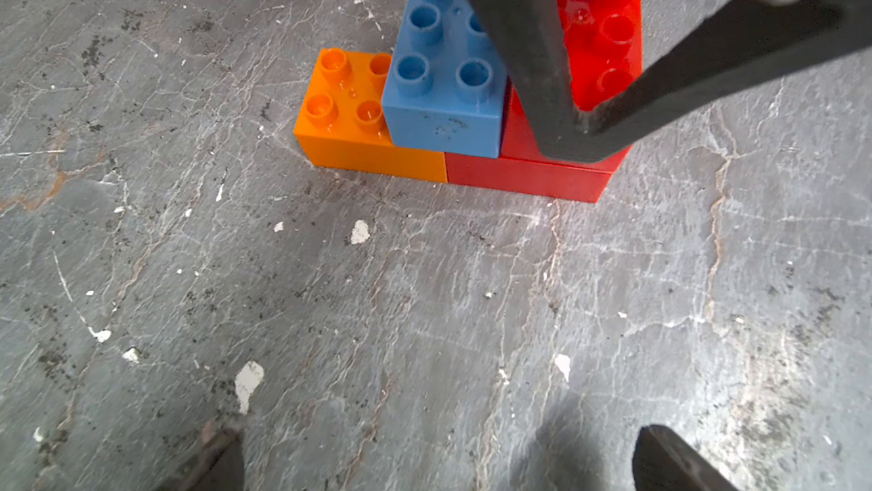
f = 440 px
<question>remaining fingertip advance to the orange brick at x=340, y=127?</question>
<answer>That'd be 2.8 in.</answer>
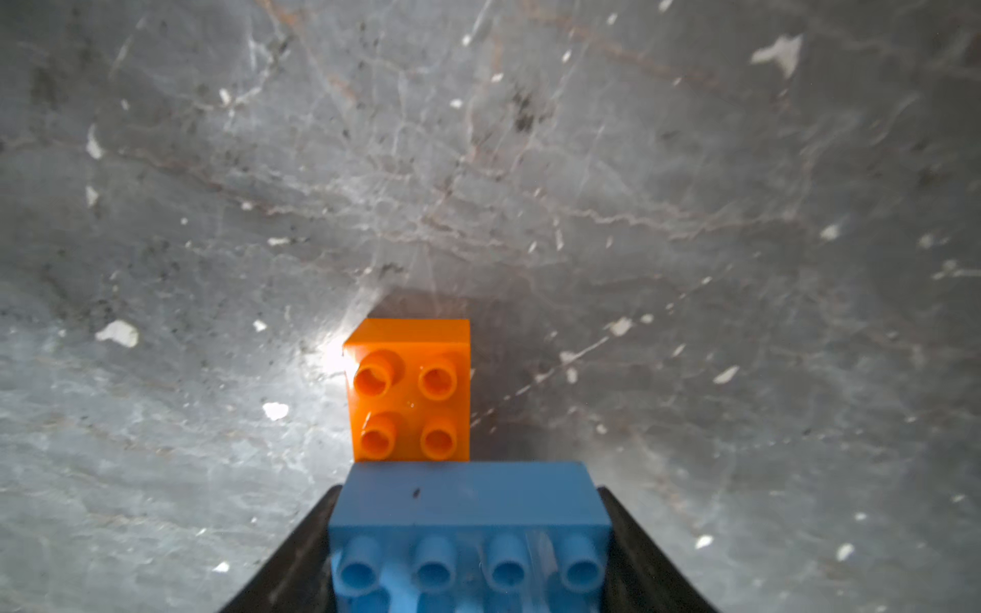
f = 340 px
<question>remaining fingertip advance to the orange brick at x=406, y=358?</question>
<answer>That'd be 0.3 in.</answer>
